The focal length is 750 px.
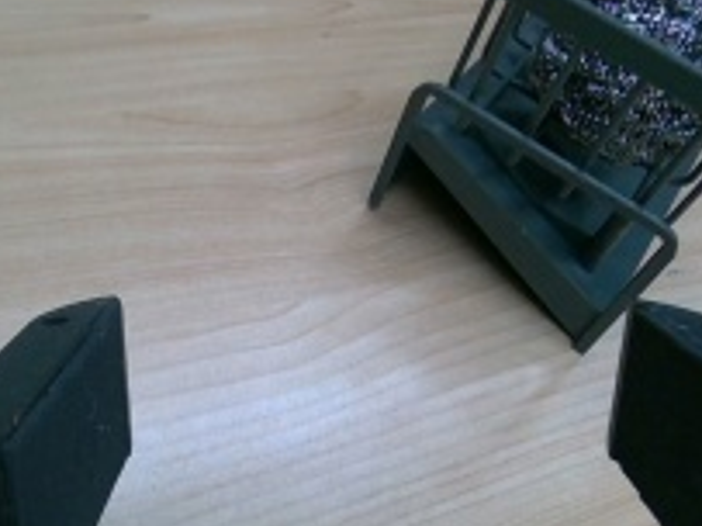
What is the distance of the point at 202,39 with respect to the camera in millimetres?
313

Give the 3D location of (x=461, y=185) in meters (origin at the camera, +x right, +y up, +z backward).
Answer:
(0.036, 0.025, -0.252)

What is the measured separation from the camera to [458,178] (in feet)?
0.825

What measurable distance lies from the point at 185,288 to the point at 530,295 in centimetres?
12.4

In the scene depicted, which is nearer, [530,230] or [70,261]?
[70,261]

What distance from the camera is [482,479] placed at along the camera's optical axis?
224 millimetres

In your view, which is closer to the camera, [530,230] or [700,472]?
[700,472]

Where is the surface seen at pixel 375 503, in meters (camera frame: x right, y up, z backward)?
(0.007, -0.068, -0.209)

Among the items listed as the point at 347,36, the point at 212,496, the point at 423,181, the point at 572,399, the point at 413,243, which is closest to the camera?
the point at 212,496

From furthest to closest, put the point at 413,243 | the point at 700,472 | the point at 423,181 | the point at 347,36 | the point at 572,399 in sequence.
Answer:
the point at 347,36
the point at 423,181
the point at 413,243
the point at 572,399
the point at 700,472

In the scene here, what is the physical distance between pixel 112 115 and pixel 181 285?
0.079 metres

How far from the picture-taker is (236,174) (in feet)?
0.892

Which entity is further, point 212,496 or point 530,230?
point 530,230

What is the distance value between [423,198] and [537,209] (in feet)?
0.153

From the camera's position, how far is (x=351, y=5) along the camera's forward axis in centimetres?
36.0

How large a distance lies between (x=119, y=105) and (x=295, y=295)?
102mm

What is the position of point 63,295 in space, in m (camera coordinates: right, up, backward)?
(-0.087, -0.010, -0.221)

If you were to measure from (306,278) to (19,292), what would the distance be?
0.298 feet

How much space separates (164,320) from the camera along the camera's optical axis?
22.6 cm

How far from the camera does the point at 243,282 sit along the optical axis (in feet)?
0.799

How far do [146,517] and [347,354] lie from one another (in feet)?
0.263

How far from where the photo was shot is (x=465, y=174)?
0.249 m

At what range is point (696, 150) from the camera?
0.208 meters
